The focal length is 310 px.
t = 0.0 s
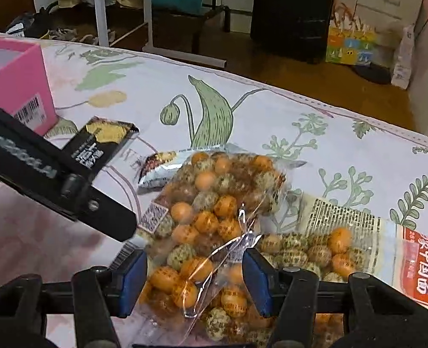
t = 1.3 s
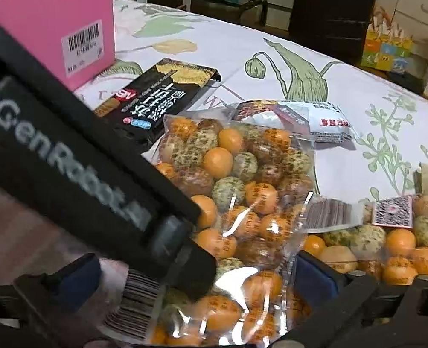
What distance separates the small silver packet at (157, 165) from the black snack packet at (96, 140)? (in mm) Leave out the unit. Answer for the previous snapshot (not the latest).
84
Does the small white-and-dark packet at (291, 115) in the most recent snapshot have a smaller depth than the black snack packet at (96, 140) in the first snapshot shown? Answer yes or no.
Yes
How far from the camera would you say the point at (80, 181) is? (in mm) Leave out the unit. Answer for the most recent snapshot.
74
